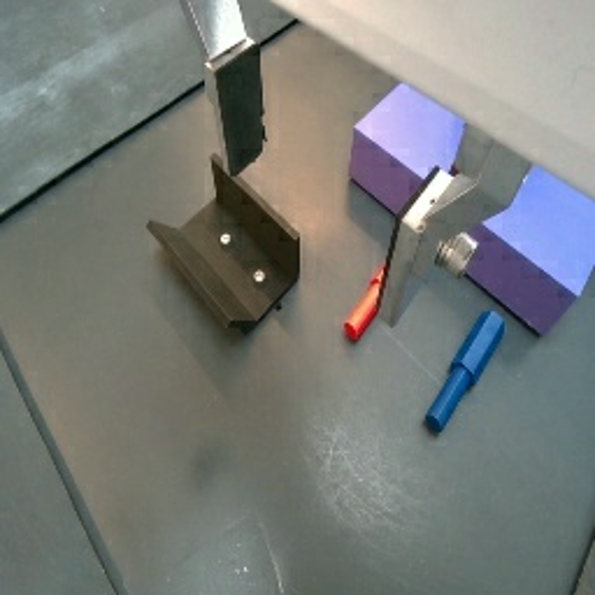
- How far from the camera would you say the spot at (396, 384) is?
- around 12.3 inches
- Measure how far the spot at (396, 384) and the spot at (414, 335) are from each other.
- around 1.7 inches
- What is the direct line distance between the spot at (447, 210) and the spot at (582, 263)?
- around 11.2 inches
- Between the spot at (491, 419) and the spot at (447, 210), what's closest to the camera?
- the spot at (447, 210)
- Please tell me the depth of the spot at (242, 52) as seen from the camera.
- around 5.9 inches
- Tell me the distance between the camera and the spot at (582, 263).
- around 11.8 inches
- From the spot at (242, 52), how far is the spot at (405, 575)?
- around 10.4 inches
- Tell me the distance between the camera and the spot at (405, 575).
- around 9.9 inches
